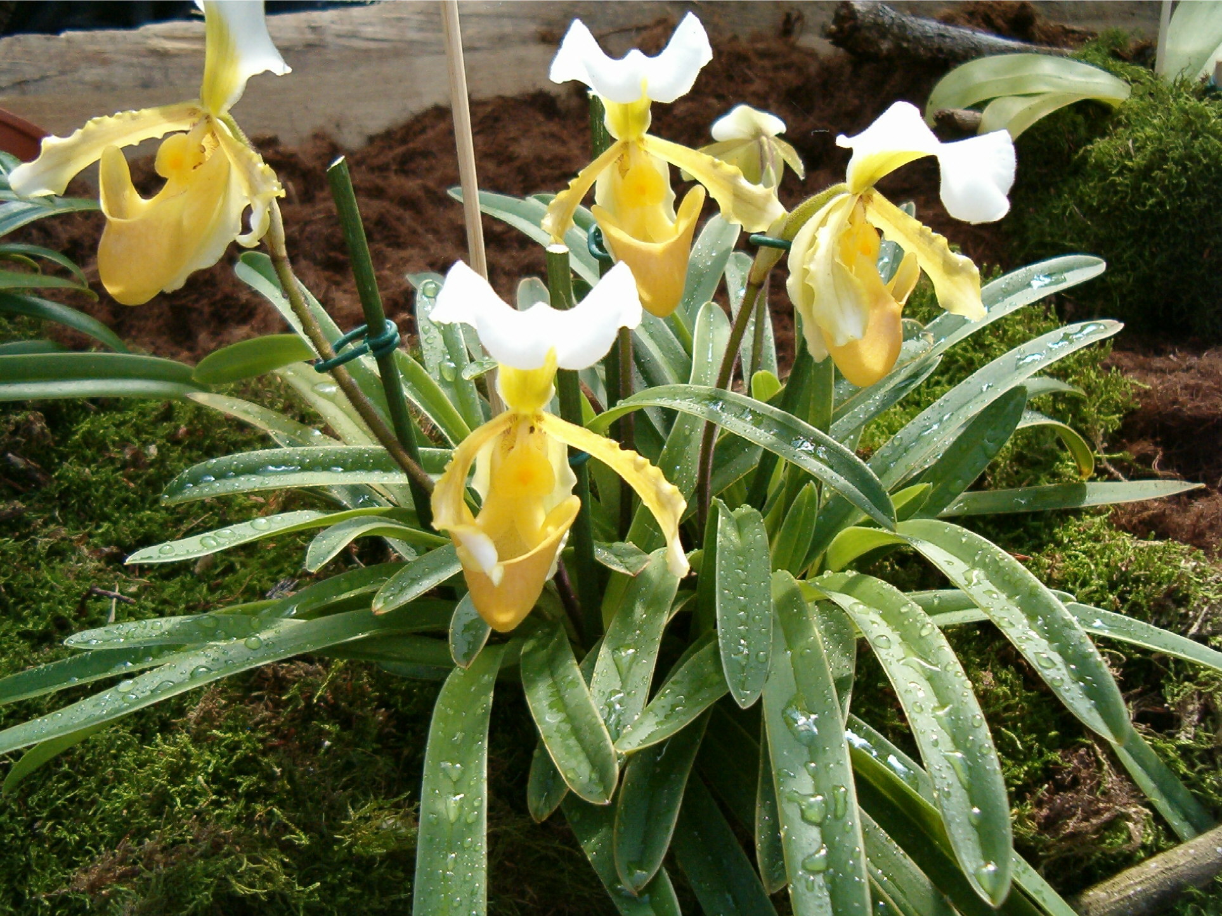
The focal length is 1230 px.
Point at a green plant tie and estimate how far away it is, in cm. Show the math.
Location: (362, 347)
Opposite edges: (314, 366), (397, 331)
Span in pixels = sqrt((397 - 314)**2 + (366 - 331)**2) = 90 px
Real span ~ 2.4 cm
Depth = focal length * real span / span in pixels = 1230 * 2.4 / 90 = 32.8 cm
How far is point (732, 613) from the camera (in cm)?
33.4
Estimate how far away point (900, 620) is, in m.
0.352
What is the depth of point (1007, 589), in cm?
34.5
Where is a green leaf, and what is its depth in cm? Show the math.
Location: (937, 724)
Opposite edges: (871, 578), (1008, 890)
Span in pixels = sqrt((1008 - 871)**2 + (890 - 578)**2) = 341 px
Real span ~ 8.8 cm
Depth = focal length * real span / span in pixels = 1230 * 8.8 / 341 = 31.7 cm
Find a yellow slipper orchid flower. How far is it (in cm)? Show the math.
Location: (533, 445)
Opposite edges: (511, 628), (548, 305)
Span in pixels = sqrt((548 - 511)**2 + (628 - 305)**2) = 325 px
Real span ~ 7.5 cm
Depth = focal length * real span / span in pixels = 1230 * 7.5 / 325 = 28.4 cm
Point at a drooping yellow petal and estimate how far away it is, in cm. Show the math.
Location: (94, 146)
Opposite edges: (9, 182), (197, 101)
Span in pixels = sqrt((197 - 9)**2 + (182 - 101)**2) = 205 px
Real span ~ 5.1 cm
Depth = focal length * real span / span in pixels = 1230 * 5.1 / 205 = 30.6 cm
